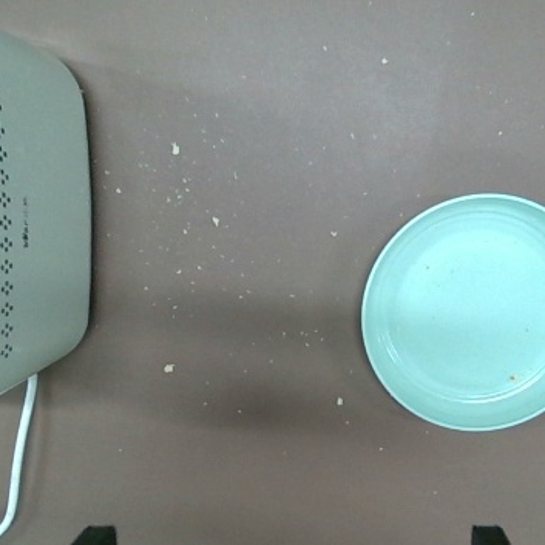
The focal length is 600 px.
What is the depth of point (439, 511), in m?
0.554
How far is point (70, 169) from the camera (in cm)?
43.8
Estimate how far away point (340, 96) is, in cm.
47.9
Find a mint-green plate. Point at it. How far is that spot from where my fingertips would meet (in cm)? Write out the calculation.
Where the fingertips would meet: at (296, 538), depth: about 16.4 cm
Mint-green plate: at (485, 294), depth: about 50.7 cm
Ahead = object depth - fingertip depth = 50.7 - 16.4 = 34.3 cm
Right of the fingertips: about 13.9 cm
Down from the fingertips: about -7.8 cm
Distance = sqrt(ahead^2 + right^2 + down^2) = sqrt(34.3^2 + 13.9^2 + (-7.8)^2) = 37.8 cm
